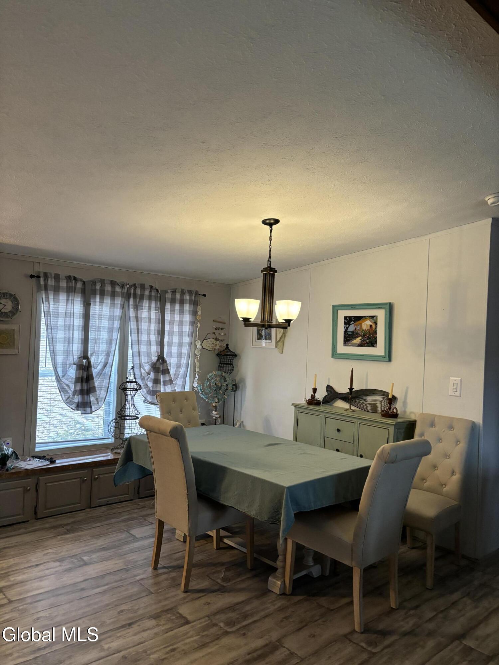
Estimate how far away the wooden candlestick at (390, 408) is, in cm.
404.2
